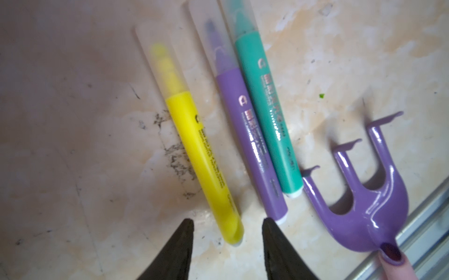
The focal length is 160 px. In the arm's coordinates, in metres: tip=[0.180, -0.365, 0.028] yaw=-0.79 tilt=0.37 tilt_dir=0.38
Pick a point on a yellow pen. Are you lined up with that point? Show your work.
Yellow pen: at (155, 42)
Spot straight below the gripper: (225, 222)
Offset right in the picture ≈ -0.039 m
Offset up in the picture ≈ 0.102 m
Picture right, in the arm's axes = (cos(yaw), sin(yaw)) = (cos(-0.79), sin(-0.79)) = (0.704, -0.710)
Picture up, in the arm's axes = (-sin(yaw), cos(yaw)) = (0.710, 0.704)
Move = offset right · picture right + offset up · picture up = -0.039 · (0.704, -0.710) + 0.102 · (0.710, 0.704) = (0.045, 0.099) m
New position = tip + move = (0.180, -0.365) + (0.045, 0.099) = (0.225, -0.266) m
Length of the move = √(0.045² + 0.099²) = 0.109 m
Lined up (within 0.02 m)? 0.109 ≥ 0.02, so no
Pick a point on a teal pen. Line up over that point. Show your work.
Teal pen: at (245, 51)
Spot straight below the gripper: (225, 222)
Offset right in the picture ≈ 0.011 m
Offset up in the picture ≈ 0.096 m
Picture right, in the arm's axes = (cos(yaw), sin(yaw)) = (cos(-0.79), sin(-0.79)) = (0.704, -0.710)
Picture up, in the arm's axes = (-sin(yaw), cos(yaw)) = (0.710, 0.704)
Move = offset right · picture right + offset up · picture up = 0.011 · (0.704, -0.710) + 0.096 · (0.710, 0.704) = (0.076, 0.060) m
New position = tip + move = (0.180, -0.365) + (0.076, 0.060) = (0.256, -0.305) m
Length of the move = √(0.076² + 0.060²) = 0.097 m
Lined up before the move (within 0.02 m)? 0.097 ≥ 0.02, so no
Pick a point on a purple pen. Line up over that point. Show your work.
Purple pen: at (239, 95)
Spot straight below the gripper: (225, 222)
Offset right in the picture ≈ 0.008 m
Offset up in the picture ≈ 0.074 m
Picture right, in the arm's axes = (cos(yaw), sin(yaw)) = (cos(-0.79), sin(-0.79)) = (0.704, -0.710)
Picture up, in the arm's axes = (-sin(yaw), cos(yaw)) = (0.710, 0.704)
Move = offset right · picture right + offset up · picture up = 0.008 · (0.704, -0.710) + 0.074 · (0.710, 0.704) = (0.058, 0.046) m
New position = tip + move = (0.180, -0.365) + (0.058, 0.046) = (0.238, -0.319) m
Length of the move = √(0.058² + 0.046²) = 0.074 m
Lined up before the move (within 0.02 m)? 0.074 ≥ 0.02, so no
